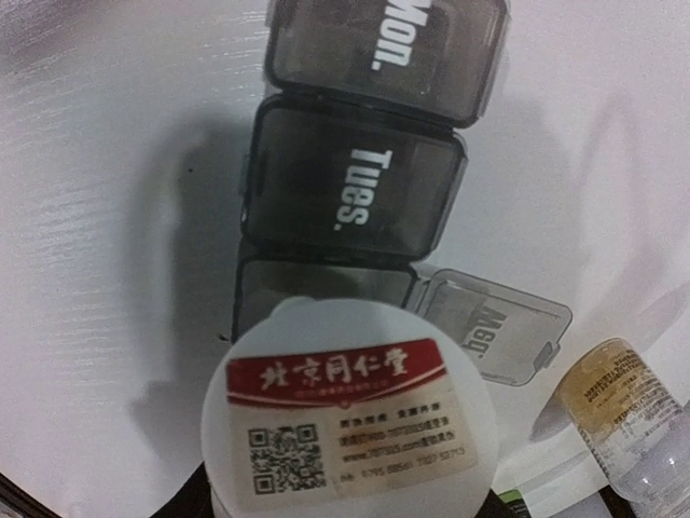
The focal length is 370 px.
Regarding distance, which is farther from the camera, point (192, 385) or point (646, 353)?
point (646, 353)

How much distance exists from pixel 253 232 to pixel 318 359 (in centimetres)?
2.5

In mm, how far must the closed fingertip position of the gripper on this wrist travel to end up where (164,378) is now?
61

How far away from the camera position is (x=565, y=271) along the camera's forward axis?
11.7 centimetres

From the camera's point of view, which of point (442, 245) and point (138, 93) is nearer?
point (138, 93)

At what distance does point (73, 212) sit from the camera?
0.08 metres

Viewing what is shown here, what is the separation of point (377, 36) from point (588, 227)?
103 mm

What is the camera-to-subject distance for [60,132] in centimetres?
6.5

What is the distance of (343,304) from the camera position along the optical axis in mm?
69

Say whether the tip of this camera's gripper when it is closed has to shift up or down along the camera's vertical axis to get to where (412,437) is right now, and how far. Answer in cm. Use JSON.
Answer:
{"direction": "up", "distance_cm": 2.2}

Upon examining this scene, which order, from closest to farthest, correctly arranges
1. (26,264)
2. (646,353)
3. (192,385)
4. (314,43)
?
(314,43)
(26,264)
(192,385)
(646,353)

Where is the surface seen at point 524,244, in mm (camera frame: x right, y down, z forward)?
(59, -5, 106)

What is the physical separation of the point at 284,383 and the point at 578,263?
4.54 inches

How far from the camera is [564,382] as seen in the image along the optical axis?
0.16 meters

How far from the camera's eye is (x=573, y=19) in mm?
70

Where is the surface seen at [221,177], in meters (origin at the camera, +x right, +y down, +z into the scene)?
(-0.026, -0.019, 0.080)

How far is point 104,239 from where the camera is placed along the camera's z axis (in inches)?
3.21

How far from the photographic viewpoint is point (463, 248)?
0.10m

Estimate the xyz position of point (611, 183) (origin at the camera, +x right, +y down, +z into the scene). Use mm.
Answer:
(94, -26, 100)

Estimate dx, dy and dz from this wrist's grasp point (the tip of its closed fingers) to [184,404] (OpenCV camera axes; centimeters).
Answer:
(-5.5, 0.0, 2.5)

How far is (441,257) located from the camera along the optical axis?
102 mm

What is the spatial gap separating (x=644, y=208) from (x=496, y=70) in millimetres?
92

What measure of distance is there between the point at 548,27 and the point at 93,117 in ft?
0.37

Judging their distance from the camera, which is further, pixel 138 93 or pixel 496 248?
pixel 496 248

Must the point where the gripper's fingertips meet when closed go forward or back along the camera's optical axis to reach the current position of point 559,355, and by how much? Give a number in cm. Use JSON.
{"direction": "forward", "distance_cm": 5.3}

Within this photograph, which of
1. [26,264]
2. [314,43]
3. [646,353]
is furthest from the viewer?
[646,353]

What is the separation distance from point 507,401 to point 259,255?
0.15m
